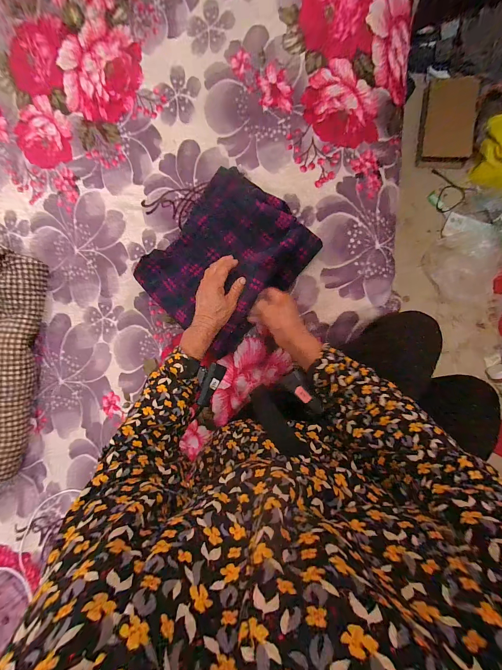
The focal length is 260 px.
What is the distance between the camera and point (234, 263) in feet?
1.47

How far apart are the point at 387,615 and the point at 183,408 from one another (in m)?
0.27

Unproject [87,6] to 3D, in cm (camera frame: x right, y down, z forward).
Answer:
(-32.7, -65.7, 52.7)

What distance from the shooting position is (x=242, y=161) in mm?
495

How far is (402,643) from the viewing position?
4.90 inches

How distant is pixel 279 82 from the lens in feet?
1.56

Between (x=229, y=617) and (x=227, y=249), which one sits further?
(x=227, y=249)

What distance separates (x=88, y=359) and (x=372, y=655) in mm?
603

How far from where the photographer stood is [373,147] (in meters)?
0.47

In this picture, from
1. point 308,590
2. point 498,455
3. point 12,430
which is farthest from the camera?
point 498,455

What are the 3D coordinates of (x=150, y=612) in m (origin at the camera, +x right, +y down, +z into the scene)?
(-0.052, 0.143, 0.135)

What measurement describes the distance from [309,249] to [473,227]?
2.187ft

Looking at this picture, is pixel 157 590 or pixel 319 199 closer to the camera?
pixel 157 590

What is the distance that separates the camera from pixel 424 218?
81.3 cm

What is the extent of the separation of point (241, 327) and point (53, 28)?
72.6cm

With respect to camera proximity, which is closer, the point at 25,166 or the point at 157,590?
the point at 157,590

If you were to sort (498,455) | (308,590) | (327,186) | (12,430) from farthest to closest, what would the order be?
(498,455) → (12,430) → (327,186) → (308,590)

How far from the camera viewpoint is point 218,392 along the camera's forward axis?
513 millimetres

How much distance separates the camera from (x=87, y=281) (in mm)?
553

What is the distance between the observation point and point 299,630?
0.13 m

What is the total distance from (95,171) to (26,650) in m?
0.67

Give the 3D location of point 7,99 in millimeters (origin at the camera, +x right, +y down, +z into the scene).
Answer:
(-517, -499, 559)

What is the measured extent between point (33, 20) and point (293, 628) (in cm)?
101.2
